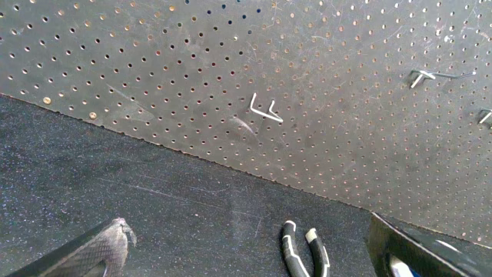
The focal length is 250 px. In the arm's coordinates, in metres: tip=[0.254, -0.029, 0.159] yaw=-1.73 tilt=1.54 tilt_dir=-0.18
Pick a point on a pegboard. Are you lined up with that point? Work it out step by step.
Pegboard: at (151, 68)
Where the gripper would land, going straight down: below the picture
Error right in the picture ≈ -0.114 m
Error up in the picture ≈ 0.228 m
Picture right, in the arm's axes = (cos(yaw), sin(yaw)) = (cos(-1.73), sin(-1.73)) = (-0.159, -0.987)
Picture up, in the arm's axes = (-sin(yaw), cos(yaw)) = (0.987, -0.159)
Move = error right * picture right + error up * picture up = -0.114 * (-0.159, -0.987) + 0.228 * (0.987, -0.159) = (0.243, 0.076) m
Goal = tip + move = (0.254, -0.029) + (0.243, 0.076) = (0.497, 0.047) m
Distance to move = sqrt(0.243^2 + 0.076^2) = 0.255 m
Lined up (within 0.02 m)? 0.255 >= 0.02, so no
